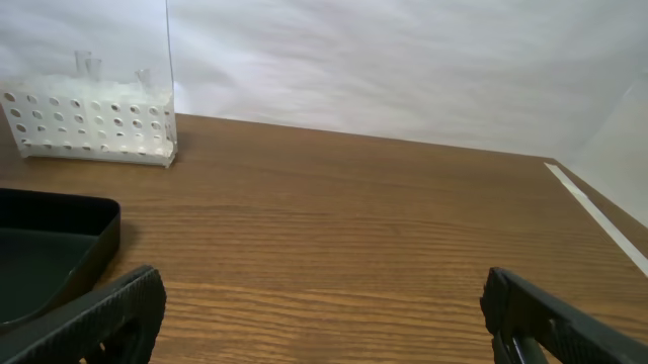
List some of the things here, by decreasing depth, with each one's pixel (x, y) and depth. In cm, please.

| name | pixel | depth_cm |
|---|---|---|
| clear plastic tube | [143, 75] | 55.8 |
| clear plastic tube | [93, 66] | 54.9 |
| clear plastic tube | [81, 57] | 53.8 |
| white perforated plastic basket | [142, 130] | 42.5 |
| black tray | [55, 249] | 30.8 |

